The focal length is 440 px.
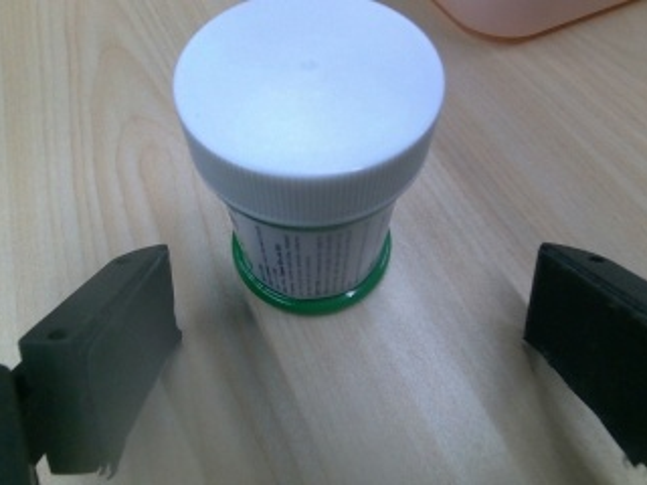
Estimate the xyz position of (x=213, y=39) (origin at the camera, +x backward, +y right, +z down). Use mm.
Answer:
(-69, -17, -32)

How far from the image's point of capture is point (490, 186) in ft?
0.40

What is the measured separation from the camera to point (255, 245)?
3.16 inches

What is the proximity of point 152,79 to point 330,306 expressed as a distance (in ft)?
0.32

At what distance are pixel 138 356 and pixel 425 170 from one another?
89 millimetres

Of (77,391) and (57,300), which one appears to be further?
(57,300)

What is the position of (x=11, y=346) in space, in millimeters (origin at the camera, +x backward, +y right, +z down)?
(-99, -73, 24)

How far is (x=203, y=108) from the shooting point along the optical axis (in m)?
0.06

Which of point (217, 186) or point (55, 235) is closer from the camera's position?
point (217, 186)

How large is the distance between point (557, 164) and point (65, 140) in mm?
144

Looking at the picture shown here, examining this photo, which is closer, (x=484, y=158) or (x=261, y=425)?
(x=261, y=425)

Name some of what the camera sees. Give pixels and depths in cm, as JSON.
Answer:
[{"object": "jar", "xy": [312, 162], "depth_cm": 5.7}]

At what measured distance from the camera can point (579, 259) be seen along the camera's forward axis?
0.08 m

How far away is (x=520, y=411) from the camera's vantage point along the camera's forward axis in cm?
9.5

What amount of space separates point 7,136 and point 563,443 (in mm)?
167

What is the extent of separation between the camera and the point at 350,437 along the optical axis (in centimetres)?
9.2

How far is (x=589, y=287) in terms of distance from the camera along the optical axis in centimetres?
7.3

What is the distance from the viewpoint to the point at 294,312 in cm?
10.3
